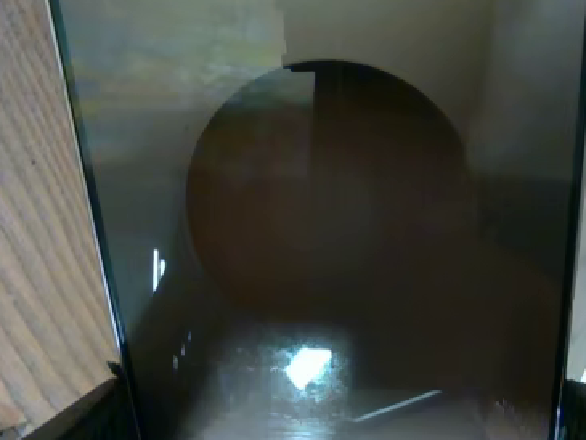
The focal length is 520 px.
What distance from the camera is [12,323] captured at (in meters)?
0.224

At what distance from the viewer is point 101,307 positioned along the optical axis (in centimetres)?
23.9

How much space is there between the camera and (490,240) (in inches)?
3.38

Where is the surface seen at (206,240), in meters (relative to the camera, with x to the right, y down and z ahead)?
(-0.014, 0.003, 0.092)

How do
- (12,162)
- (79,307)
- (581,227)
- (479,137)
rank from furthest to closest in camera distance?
(581,227), (79,307), (12,162), (479,137)

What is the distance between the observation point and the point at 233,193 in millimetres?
90

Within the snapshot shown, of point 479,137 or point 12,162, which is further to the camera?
point 12,162

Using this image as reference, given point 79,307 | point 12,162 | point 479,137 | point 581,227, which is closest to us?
point 479,137

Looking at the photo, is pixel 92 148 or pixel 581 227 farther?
pixel 581 227

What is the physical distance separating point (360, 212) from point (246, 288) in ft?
0.078

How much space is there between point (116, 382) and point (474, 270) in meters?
0.064

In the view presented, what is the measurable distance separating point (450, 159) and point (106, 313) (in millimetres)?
198

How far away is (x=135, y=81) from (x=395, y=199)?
4.7 centimetres

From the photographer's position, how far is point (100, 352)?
25.3 centimetres

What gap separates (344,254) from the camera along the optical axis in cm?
9.0

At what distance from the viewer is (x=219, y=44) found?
8.6 cm

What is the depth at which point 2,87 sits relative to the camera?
173mm

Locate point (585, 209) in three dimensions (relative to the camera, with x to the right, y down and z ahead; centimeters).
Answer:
(24.2, -0.9, 40.4)

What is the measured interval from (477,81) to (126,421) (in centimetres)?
8.1

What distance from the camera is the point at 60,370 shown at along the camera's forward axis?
0.817 feet

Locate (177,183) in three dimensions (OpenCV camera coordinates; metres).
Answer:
(-0.019, -0.006, 0.091)
